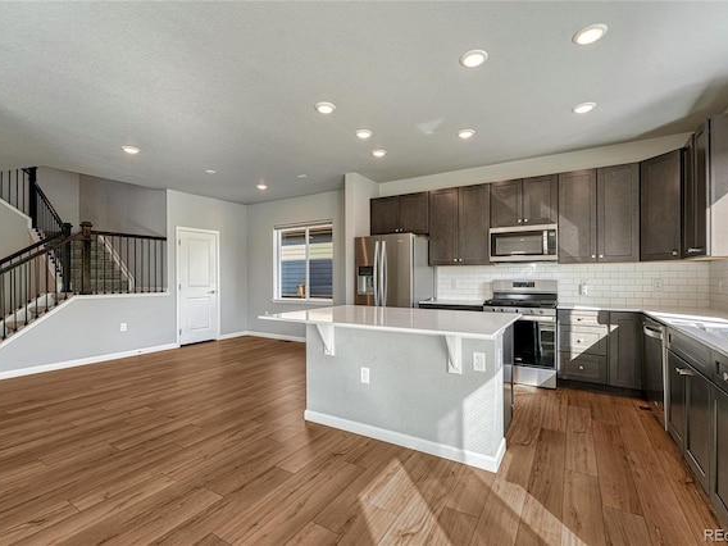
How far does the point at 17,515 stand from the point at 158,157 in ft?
12.2

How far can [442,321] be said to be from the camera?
2.41 meters

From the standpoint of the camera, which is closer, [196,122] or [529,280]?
[196,122]

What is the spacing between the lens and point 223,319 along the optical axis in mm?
6807

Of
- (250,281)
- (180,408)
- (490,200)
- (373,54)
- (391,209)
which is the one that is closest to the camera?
(373,54)

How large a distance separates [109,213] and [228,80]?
656 centimetres

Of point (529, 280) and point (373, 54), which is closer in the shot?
point (373, 54)

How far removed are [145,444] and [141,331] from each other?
12.0 feet

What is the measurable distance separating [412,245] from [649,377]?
2.71m

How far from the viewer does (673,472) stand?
2066 millimetres

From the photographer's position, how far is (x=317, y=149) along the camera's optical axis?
4.01 metres

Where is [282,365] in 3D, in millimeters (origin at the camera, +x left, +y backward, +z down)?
(1100, -4762, 1269)

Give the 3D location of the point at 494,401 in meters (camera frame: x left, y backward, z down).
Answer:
(-0.83, -2.16, 0.82)

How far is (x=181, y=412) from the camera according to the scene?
322cm

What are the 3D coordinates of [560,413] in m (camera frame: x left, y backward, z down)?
(-1.77, -3.03, 1.26)

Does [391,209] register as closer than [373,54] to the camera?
No

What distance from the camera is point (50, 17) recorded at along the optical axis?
199cm

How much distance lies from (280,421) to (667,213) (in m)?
4.05

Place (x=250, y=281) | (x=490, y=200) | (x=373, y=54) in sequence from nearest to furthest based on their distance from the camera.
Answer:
1. (x=373, y=54)
2. (x=490, y=200)
3. (x=250, y=281)

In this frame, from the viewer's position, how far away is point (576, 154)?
4024 millimetres

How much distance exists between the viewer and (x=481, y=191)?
4323mm

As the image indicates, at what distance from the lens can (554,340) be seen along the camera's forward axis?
143 inches

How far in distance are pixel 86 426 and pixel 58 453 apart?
467 mm
